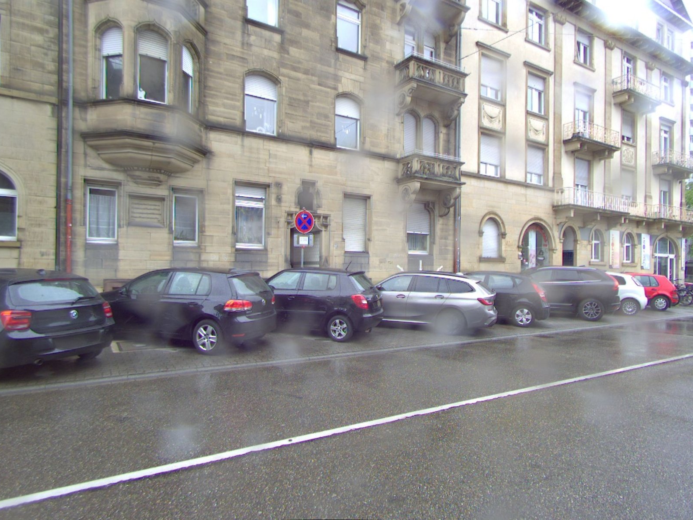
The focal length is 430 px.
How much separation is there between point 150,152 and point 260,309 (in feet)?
21.3

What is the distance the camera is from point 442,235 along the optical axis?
1886 cm

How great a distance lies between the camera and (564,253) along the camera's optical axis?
2487 centimetres

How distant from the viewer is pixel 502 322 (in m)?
12.3

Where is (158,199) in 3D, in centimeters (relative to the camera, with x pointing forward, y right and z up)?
(1271, -569, 174)

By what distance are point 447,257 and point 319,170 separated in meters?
7.14

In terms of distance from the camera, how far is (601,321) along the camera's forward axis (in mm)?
13422

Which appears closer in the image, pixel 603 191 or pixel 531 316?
pixel 531 316

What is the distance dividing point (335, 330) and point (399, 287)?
4001 mm

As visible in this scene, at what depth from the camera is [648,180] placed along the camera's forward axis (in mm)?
29341

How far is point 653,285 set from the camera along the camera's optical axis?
17482 millimetres

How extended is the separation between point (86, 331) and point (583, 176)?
26701 mm

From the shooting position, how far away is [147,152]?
11684mm

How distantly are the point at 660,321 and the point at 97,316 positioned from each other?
19708 millimetres

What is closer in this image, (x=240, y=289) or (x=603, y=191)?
(x=240, y=289)

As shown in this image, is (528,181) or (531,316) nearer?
(531,316)

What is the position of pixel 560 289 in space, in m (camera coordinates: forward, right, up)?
(14.21, 7.01, -0.93)

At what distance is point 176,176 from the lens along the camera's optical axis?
42.1ft

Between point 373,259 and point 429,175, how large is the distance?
154 inches

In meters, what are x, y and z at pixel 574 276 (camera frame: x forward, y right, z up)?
(14.10, 7.39, -0.51)

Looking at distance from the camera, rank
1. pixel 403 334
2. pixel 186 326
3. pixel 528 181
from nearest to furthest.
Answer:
pixel 186 326 → pixel 403 334 → pixel 528 181

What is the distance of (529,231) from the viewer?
2294 cm

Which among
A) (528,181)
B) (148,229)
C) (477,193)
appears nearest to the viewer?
(148,229)
